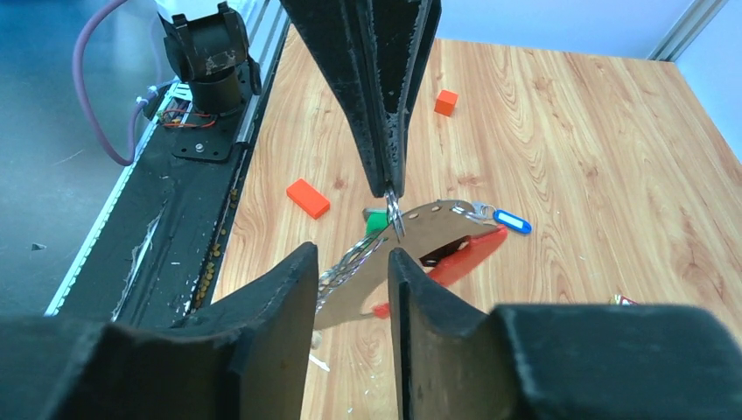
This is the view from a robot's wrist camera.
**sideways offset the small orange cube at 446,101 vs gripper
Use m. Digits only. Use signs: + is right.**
0.120

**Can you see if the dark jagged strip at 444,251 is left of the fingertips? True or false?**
False

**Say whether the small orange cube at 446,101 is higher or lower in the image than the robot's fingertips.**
Higher

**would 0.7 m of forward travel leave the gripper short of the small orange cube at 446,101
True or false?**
False

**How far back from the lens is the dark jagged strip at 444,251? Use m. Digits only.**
0.168

